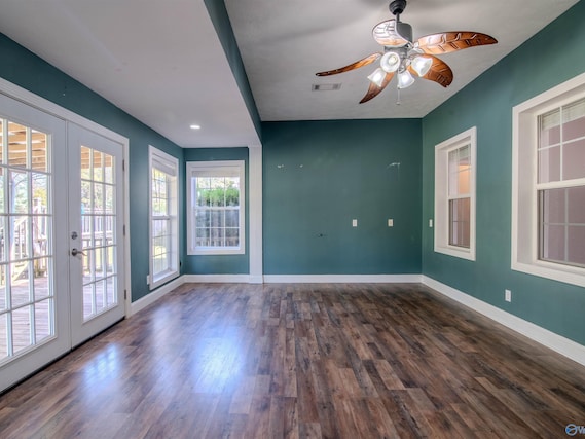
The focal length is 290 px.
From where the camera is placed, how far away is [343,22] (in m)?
2.59

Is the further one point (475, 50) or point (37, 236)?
point (475, 50)

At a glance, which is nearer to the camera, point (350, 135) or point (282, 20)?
point (282, 20)

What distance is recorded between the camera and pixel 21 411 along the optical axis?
1773 mm

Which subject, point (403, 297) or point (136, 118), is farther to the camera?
point (403, 297)

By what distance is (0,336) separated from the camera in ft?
6.34

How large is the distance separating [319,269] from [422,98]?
317 centimetres

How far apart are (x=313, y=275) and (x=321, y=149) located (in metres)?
2.27

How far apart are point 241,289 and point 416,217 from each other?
333cm

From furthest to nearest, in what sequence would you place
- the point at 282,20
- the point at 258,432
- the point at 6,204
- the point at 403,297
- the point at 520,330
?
the point at 403,297, the point at 520,330, the point at 282,20, the point at 6,204, the point at 258,432

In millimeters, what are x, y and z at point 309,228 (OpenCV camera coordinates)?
(307, 166, 5318)

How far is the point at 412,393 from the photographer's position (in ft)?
6.75

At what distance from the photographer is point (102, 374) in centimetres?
221

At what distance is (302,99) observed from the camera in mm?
4258

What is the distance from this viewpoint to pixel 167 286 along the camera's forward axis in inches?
180

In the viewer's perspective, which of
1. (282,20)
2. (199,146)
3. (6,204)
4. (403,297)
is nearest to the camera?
(6,204)

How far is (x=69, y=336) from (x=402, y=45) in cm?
387

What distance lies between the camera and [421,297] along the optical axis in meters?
4.40

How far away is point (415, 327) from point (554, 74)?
2.73 m

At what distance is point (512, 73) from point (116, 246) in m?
4.77

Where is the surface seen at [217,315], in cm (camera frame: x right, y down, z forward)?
(-93, 118, 357)

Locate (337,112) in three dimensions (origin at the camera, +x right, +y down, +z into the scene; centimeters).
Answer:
(74, -177, 490)

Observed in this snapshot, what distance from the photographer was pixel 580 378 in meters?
2.27
